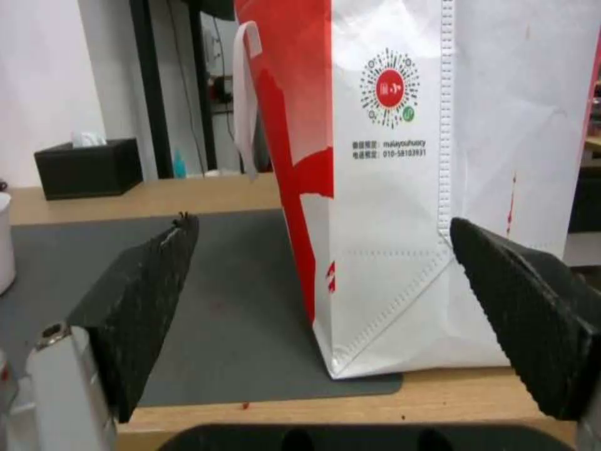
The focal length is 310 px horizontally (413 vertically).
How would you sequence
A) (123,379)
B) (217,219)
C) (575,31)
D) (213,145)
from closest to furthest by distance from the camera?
(123,379) < (575,31) < (217,219) < (213,145)

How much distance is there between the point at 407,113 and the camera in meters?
0.24

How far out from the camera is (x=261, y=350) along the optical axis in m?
0.32

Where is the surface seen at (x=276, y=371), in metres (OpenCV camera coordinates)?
(-0.025, 0.110, 0.299)

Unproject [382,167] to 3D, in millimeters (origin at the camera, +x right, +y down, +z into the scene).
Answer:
(65, -33, 244)

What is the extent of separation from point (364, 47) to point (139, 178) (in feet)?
2.72

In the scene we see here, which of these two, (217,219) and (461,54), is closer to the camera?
(461,54)

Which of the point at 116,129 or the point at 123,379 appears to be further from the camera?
the point at 116,129

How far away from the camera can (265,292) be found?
15.88 inches

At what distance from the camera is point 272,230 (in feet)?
1.82

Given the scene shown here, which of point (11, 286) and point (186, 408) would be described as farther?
point (11, 286)

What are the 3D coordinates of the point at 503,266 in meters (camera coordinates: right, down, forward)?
(0.062, 0.010, 0.093)

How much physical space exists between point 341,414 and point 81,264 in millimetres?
463

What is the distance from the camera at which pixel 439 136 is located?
0.785 feet

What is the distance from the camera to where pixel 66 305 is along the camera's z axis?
404mm

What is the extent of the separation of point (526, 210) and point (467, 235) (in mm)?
185

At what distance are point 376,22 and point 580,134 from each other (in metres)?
0.17

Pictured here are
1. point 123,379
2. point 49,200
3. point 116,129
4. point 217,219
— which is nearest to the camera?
point 123,379

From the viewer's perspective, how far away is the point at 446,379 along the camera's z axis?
28.4 cm

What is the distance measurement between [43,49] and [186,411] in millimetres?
921

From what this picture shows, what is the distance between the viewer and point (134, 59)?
99.7 cm

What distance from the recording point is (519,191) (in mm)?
245
